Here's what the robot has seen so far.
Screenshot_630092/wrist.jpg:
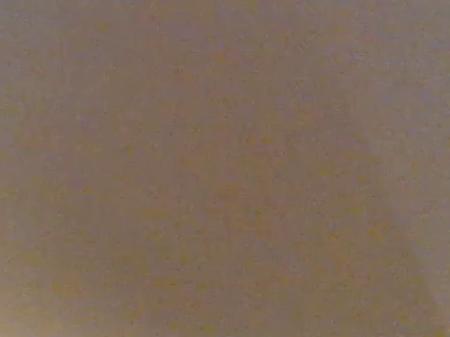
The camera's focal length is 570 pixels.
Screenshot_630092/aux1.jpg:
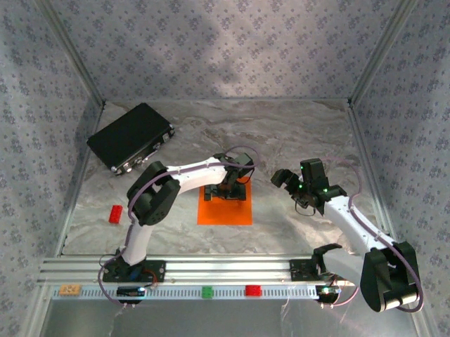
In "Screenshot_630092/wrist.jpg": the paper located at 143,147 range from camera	76 millimetres
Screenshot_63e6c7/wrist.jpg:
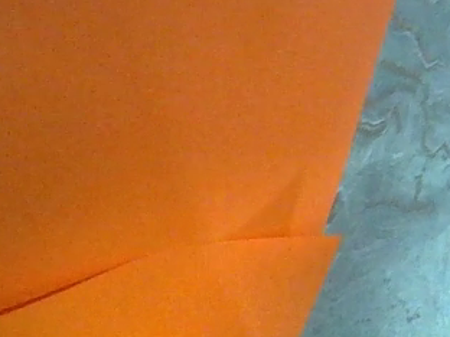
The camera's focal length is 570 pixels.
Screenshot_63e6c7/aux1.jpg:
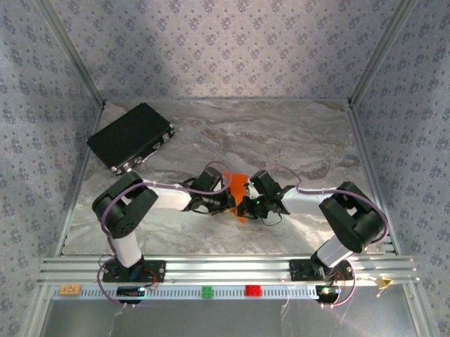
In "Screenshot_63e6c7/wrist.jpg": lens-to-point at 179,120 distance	77 millimetres
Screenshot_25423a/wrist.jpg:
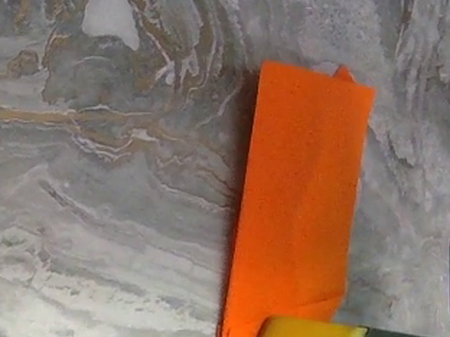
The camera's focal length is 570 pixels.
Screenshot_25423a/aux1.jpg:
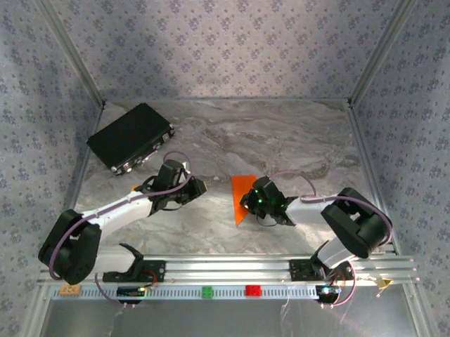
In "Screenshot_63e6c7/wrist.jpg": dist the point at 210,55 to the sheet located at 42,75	27 millimetres
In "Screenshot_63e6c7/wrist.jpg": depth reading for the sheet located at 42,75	58 millimetres
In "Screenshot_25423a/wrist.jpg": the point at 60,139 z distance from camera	155 millimetres
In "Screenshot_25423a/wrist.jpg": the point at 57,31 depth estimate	153 millimetres
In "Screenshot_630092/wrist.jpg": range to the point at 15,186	76 millimetres
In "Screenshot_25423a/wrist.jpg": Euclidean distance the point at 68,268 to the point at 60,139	38 millimetres
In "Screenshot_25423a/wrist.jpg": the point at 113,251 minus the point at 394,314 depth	-165 millimetres
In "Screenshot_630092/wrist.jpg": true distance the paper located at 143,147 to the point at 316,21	27 millimetres
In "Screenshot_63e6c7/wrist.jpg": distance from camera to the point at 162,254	82 millimetres
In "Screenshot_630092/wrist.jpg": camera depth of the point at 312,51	74 millimetres
